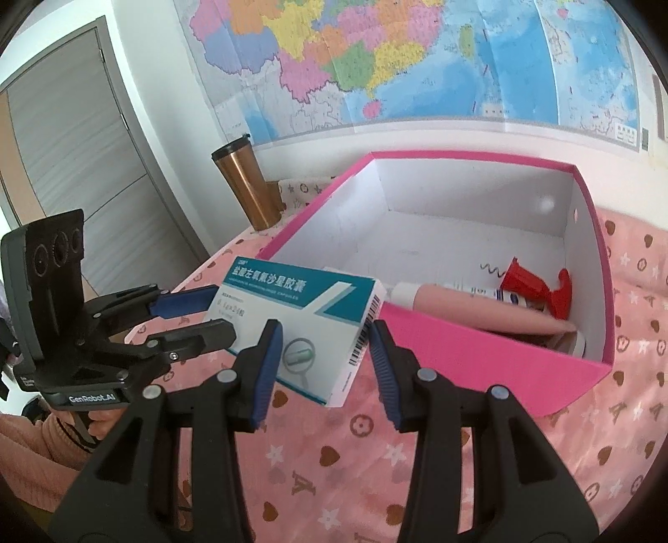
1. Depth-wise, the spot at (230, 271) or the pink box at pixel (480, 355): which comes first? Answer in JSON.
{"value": "pink box at pixel (480, 355)"}
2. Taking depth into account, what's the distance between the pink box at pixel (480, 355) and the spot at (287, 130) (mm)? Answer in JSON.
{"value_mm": 519}
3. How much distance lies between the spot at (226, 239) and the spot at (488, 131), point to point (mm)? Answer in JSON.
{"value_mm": 1265}
